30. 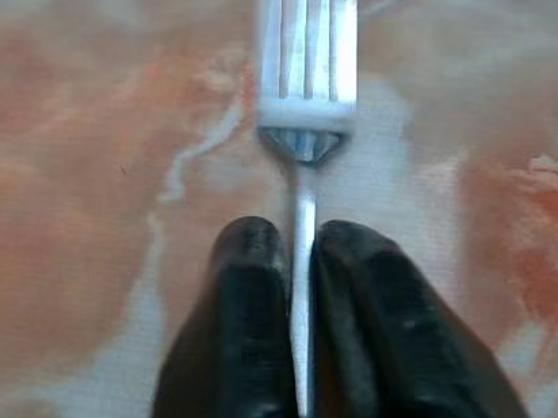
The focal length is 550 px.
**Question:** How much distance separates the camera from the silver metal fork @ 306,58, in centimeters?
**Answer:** 13.2

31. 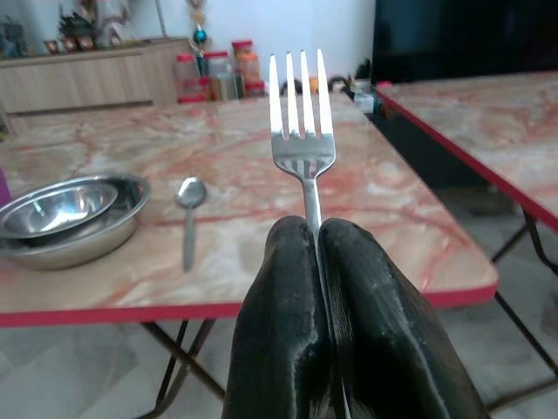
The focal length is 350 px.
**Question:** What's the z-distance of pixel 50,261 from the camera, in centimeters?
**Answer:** 30.8

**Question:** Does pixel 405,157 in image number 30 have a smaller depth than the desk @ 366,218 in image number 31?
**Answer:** Yes.

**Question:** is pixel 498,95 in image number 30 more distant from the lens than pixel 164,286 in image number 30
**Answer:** Yes.

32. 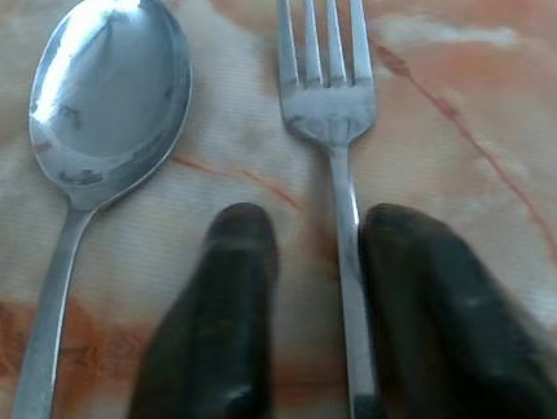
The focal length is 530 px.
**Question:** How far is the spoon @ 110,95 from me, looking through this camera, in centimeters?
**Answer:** 13.1

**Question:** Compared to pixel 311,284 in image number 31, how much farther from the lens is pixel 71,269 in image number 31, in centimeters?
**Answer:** 26.1

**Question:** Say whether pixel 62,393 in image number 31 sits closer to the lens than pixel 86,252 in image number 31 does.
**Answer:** No.

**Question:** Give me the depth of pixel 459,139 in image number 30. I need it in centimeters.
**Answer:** 12.4

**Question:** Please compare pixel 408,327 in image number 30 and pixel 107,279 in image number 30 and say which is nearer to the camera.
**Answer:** pixel 408,327 in image number 30

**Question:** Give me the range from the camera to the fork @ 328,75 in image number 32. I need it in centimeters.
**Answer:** 12.9

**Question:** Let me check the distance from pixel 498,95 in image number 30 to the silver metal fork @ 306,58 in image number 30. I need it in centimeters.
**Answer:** 4.6

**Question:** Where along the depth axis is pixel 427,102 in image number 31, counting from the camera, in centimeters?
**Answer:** 84.1

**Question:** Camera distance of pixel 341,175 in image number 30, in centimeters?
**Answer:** 11.8

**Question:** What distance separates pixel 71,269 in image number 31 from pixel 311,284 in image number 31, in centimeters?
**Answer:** 33.2

